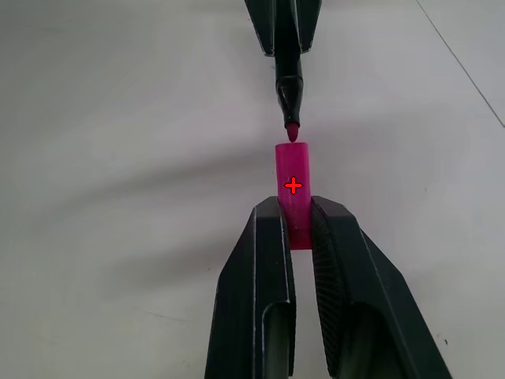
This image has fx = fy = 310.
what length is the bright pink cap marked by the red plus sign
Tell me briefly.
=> Around 1.3 in long.
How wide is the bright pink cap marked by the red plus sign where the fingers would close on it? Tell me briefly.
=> About 0.4 in, judging by the image.
